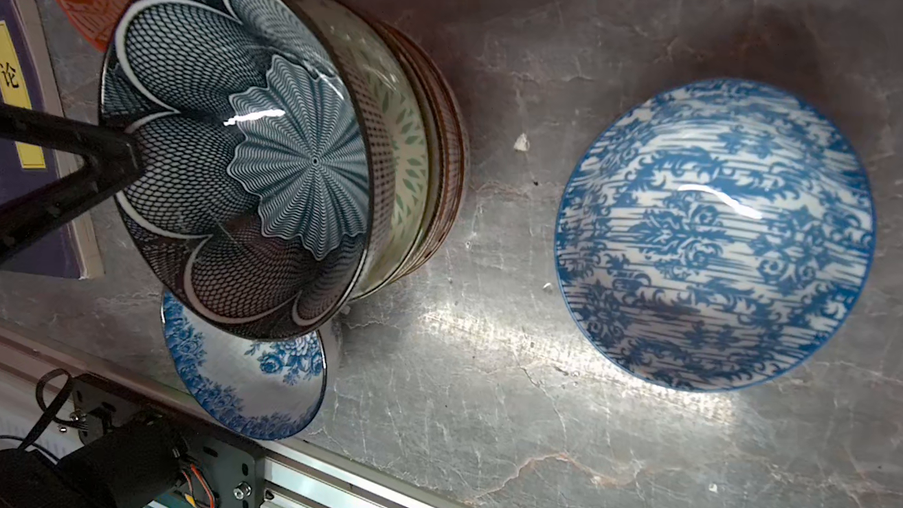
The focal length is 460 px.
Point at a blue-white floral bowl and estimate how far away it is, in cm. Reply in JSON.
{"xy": [715, 240], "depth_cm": 22.8}
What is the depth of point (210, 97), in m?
0.181
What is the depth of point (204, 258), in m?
0.191
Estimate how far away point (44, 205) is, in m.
0.153
